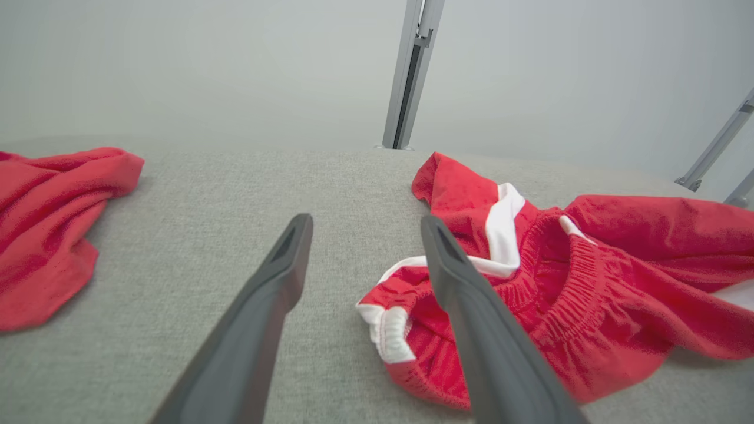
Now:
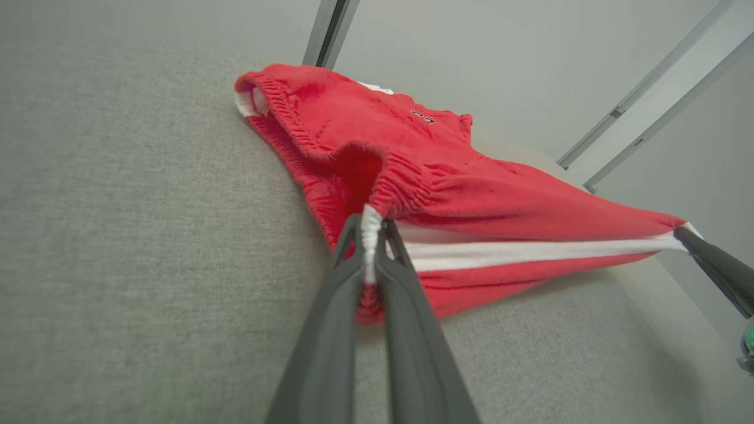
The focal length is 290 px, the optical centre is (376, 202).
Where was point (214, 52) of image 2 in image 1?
[321, 160]
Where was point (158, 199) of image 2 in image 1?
[306, 291]
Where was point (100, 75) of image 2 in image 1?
[253, 199]
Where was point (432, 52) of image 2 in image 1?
[500, 102]
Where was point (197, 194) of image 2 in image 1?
[330, 284]
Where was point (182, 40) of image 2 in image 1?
[298, 157]
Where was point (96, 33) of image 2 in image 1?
[243, 166]
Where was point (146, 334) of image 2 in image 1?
[313, 400]
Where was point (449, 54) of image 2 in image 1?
[518, 99]
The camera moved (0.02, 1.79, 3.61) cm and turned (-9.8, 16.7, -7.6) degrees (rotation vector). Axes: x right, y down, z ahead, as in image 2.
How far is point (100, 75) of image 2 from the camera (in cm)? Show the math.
Same point in image 1: (253, 199)
Lens distortion: too large to triangulate
Estimated depth: about 17.4 cm
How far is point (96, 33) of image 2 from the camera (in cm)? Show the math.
Same point in image 1: (243, 166)
Lens distortion: too large to triangulate
Estimated depth: about 20.5 cm
